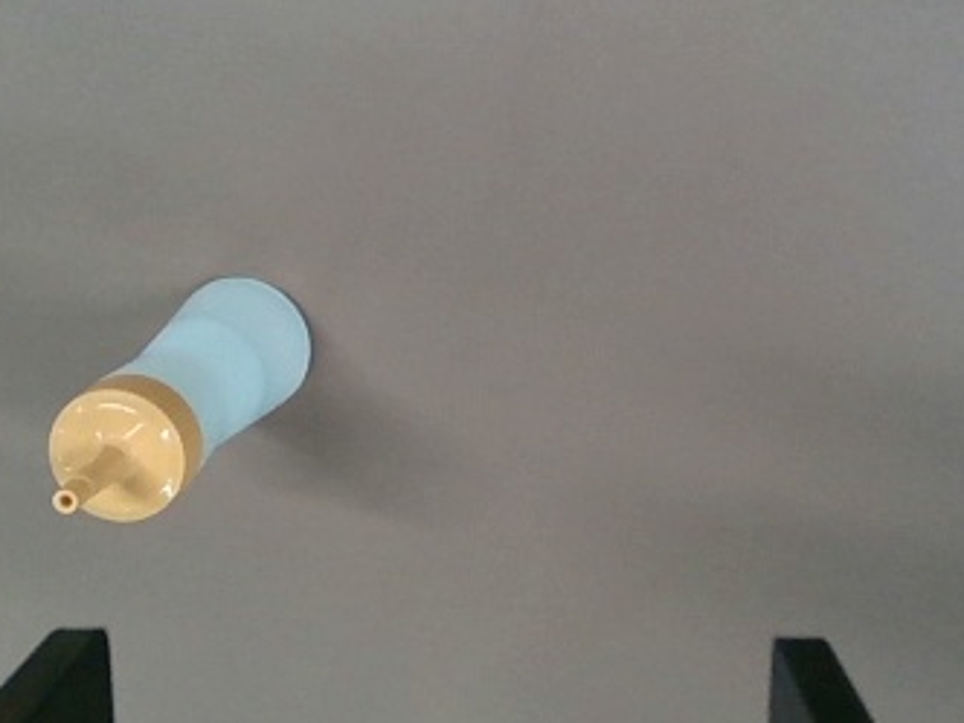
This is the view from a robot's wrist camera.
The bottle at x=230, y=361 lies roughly 34.7 centimetres from the fingertips.
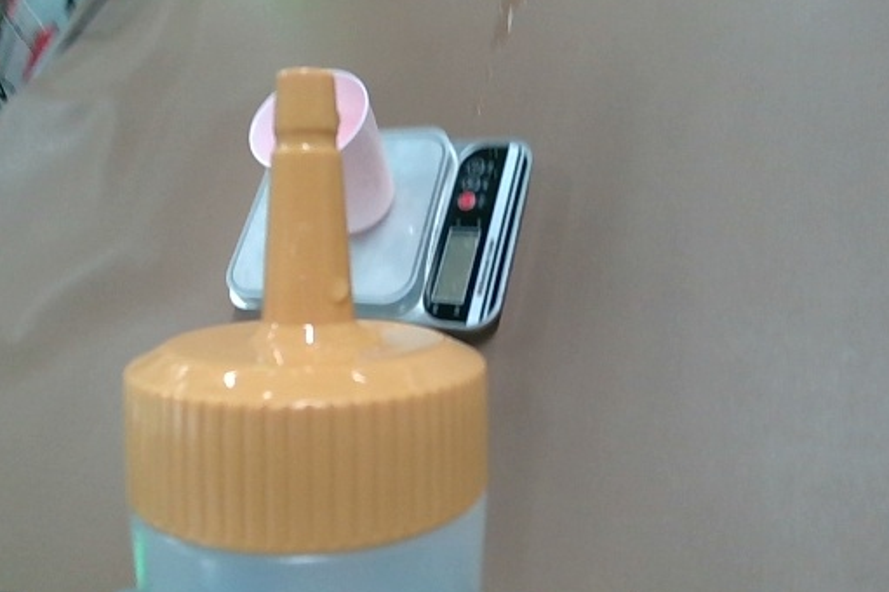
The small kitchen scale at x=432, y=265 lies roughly 29.5 centimetres from the fingertips.
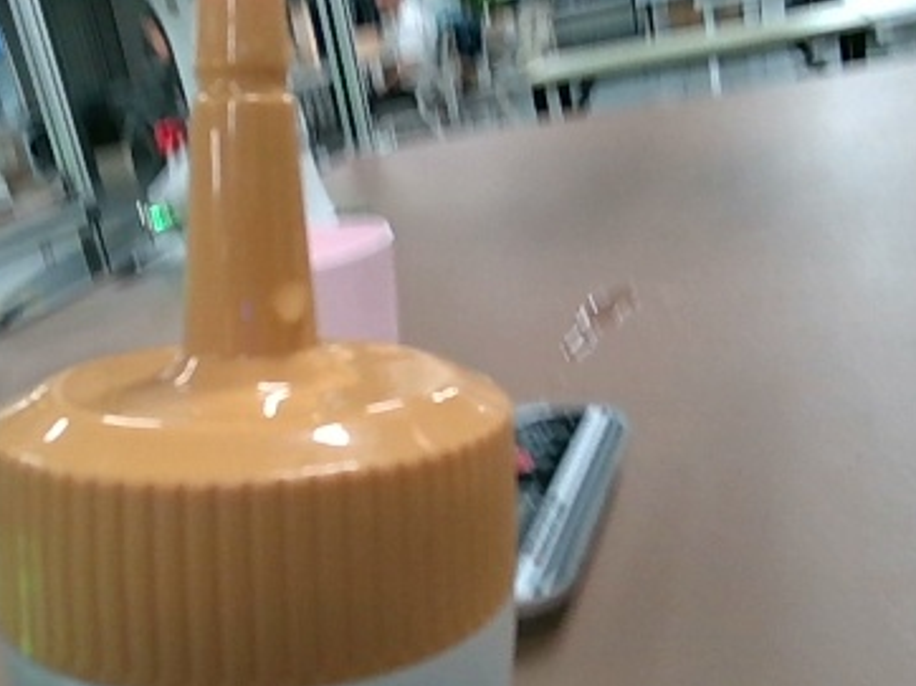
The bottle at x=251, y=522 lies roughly 9.4 centimetres from the fingertips.
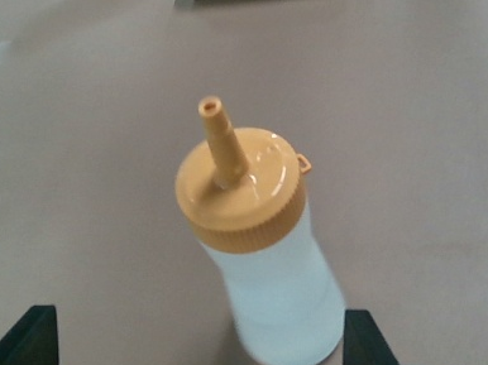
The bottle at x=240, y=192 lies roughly 5.0 centimetres from the fingertips.
